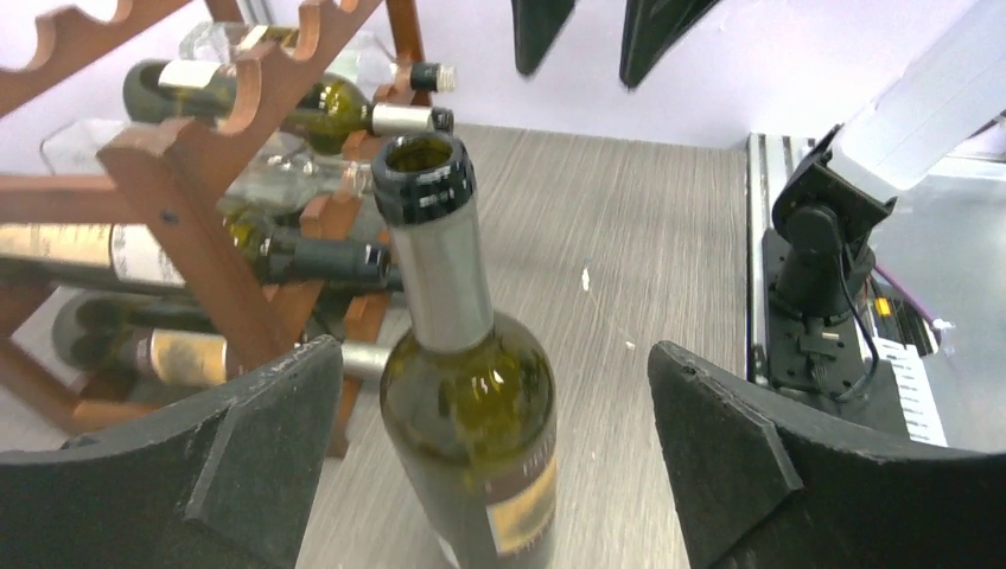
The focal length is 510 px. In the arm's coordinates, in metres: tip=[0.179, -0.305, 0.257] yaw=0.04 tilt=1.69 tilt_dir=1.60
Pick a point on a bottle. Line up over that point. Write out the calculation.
Bottle: at (466, 382)
Going straight down, the gripper lands at: (516, 480)
Offset right in the image ≈ -0.013 m
Offset up in the image ≈ 0.016 m
Image right, in the arm's axes = (cos(yaw), sin(yaw)) = (cos(0.04), sin(0.04)) = (0.999, 0.040)
Image up, in the arm's axes = (-sin(yaw), cos(yaw)) = (-0.040, 0.999)
Move = offset right * image right + offset up * image up = -0.013 * (0.999, 0.040) + 0.016 * (-0.040, 0.999) = (-0.014, 0.015) m
New position = tip + move = (0.179, -0.305) + (-0.014, 0.015) = (0.165, -0.290) m
Distance to move = sqrt((-0.014)^2 + 0.015^2) = 0.021 m
Lined up before the move (within 0.02 m)? 0.021 >= 0.02, so no
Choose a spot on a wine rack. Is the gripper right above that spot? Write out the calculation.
Wine rack: at (172, 162)
Going straight down, the gripper lands at: (516, 480)
Offset right in the image ≈ -0.136 m
Offset up in the image ≈ 0.097 m
Image right, in the arm's axes = (cos(yaw), sin(yaw)) = (cos(0.04), sin(0.04)) = (0.999, 0.040)
Image up, in the arm's axes = (-sin(yaw), cos(yaw)) = (-0.040, 0.999)
Move = offset right * image right + offset up * image up = -0.136 * (0.999, 0.040) + 0.097 * (-0.040, 0.999) = (-0.140, 0.091) m
New position = tip + move = (0.179, -0.305) + (-0.140, 0.091) = (0.039, -0.214) m
Distance to move = sqrt((-0.140)^2 + 0.091^2) = 0.167 m
Lined up (within 0.02 m)? 0.167 >= 0.02, so no
